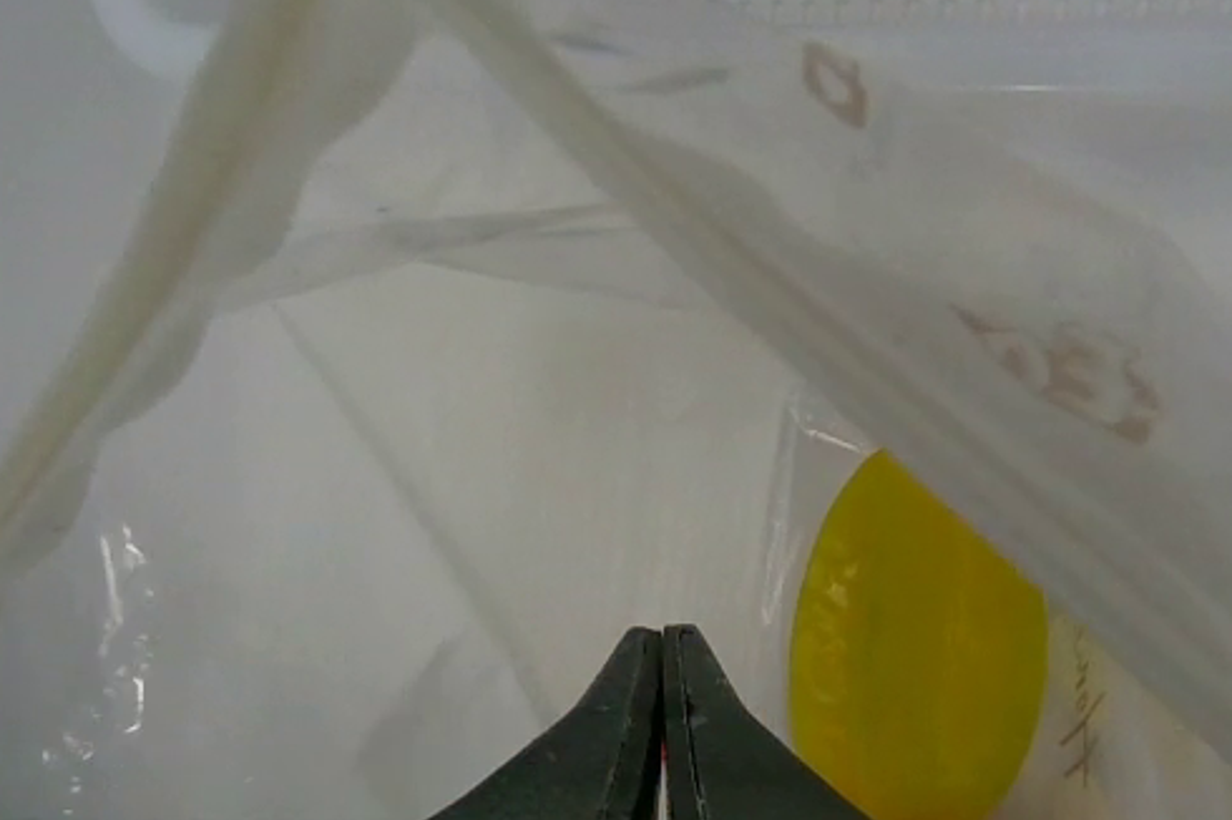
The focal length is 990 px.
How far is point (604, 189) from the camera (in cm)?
29.7
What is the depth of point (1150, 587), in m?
0.238
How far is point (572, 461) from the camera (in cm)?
30.6
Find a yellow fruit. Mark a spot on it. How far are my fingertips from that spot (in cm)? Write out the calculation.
Where the fingertips would meet: at (661, 645), depth: about 14.9 cm
Yellow fruit: at (918, 630), depth: about 23.7 cm
Forward = object depth - fingertip depth = 23.7 - 14.9 = 8.8 cm
Right of the fingertips: about 6.0 cm
Down from the fingertips: about 0.8 cm
Straight-line distance = sqrt(forward^2 + right^2 + down^2) = sqrt(8.8^2 + 6.0^2 + 0.8^2) = 10.7 cm
